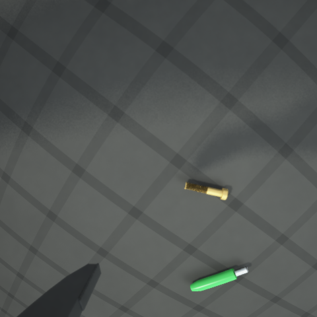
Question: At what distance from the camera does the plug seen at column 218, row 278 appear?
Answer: 19.2 cm

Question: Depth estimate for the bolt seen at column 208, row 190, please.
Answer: 17.1 cm

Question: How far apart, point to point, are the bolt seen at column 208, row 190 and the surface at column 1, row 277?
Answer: 24.9 cm

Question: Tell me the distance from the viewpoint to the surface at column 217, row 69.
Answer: 15.2 cm

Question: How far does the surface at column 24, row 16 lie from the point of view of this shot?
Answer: 15.6 cm

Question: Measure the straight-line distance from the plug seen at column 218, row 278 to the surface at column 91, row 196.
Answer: 11.6 cm

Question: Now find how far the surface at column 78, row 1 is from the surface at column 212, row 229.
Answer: 18.3 cm

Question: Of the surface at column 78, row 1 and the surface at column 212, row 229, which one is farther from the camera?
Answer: the surface at column 212, row 229

